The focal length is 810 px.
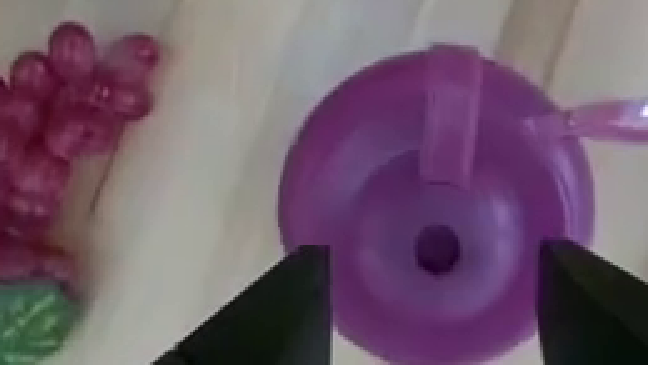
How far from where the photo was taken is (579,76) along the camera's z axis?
299 mm

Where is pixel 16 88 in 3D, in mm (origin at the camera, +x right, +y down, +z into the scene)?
(-109, -34, 296)

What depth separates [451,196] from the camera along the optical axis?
128mm

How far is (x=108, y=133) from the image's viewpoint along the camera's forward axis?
306 mm

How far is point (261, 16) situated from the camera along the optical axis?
31.6 cm

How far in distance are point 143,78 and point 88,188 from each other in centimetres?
5.1

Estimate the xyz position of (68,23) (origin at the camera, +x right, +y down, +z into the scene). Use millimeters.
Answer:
(-92, -58, 298)

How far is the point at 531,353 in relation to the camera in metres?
0.31

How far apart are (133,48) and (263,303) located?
0.24 metres

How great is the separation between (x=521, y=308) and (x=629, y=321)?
0.05 meters

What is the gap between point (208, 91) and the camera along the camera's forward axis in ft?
1.05

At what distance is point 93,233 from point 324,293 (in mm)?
254

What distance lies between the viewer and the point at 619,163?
0.981 ft

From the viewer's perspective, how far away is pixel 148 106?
0.32m

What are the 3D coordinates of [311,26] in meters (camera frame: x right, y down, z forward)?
(-0.004, -0.061, 0.313)

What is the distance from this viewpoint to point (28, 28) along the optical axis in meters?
0.33
